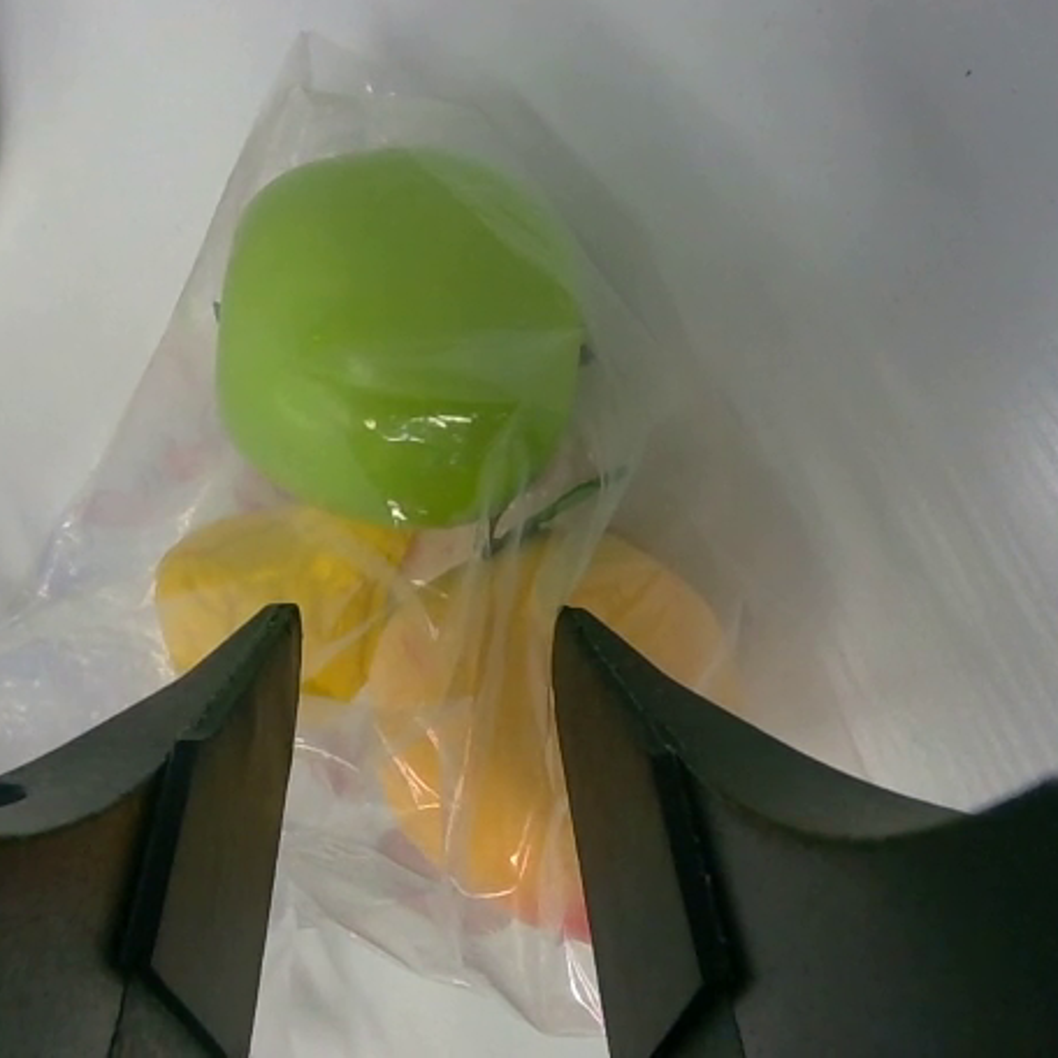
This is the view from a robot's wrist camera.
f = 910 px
(1) From this photo, how wide is the green apple? Roughly is fine.
Solution: 0.07 m
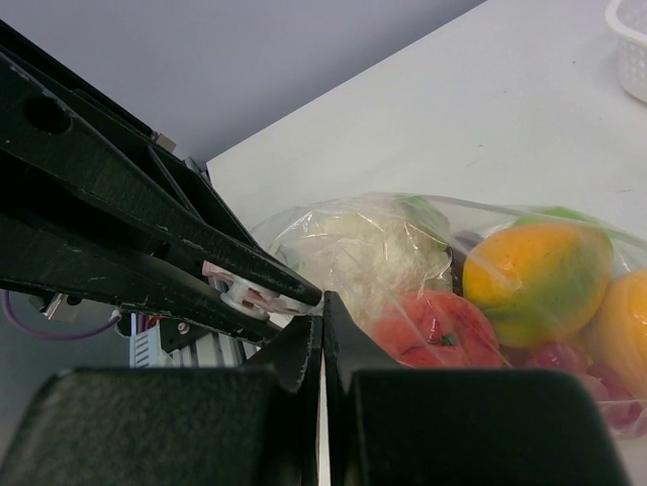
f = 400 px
(2) From this photo, how wide is the mango near [538, 277]? Roughly is fine.
Solution: 0.07 m
